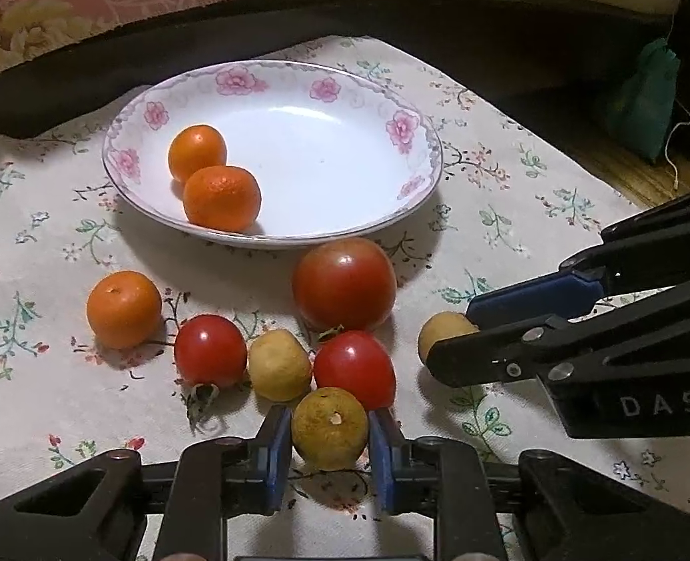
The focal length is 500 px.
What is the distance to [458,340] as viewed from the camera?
166 mm

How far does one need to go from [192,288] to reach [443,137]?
20.9 centimetres

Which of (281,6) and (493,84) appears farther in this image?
(493,84)

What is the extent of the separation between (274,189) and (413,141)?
0.286ft

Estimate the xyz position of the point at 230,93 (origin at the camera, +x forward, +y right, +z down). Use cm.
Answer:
(30.9, -7.5, -12.5)

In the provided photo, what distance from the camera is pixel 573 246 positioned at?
28.4cm

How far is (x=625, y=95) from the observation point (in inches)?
39.56

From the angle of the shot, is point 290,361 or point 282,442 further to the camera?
point 290,361

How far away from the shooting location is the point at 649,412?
3.72 inches

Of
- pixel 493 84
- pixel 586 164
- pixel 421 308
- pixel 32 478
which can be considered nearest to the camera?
pixel 32 478

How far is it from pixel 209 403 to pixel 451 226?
0.163 meters

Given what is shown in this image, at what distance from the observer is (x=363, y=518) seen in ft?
0.529

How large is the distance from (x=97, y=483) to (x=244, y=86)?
288 millimetres

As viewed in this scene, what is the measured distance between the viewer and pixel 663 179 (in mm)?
1006

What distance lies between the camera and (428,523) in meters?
0.162

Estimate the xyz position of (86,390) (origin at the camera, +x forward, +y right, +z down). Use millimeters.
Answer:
(176, -103, 43)

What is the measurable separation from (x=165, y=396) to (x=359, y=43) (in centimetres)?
35.5

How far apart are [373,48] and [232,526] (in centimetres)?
39.9

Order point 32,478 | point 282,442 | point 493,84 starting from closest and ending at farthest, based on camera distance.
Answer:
point 282,442
point 32,478
point 493,84

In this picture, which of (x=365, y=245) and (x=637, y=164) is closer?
(x=365, y=245)

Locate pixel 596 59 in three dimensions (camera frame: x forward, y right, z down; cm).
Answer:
(83.3, 49.9, -44.5)

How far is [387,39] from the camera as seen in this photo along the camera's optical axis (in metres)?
0.468

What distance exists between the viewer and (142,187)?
0.766 feet
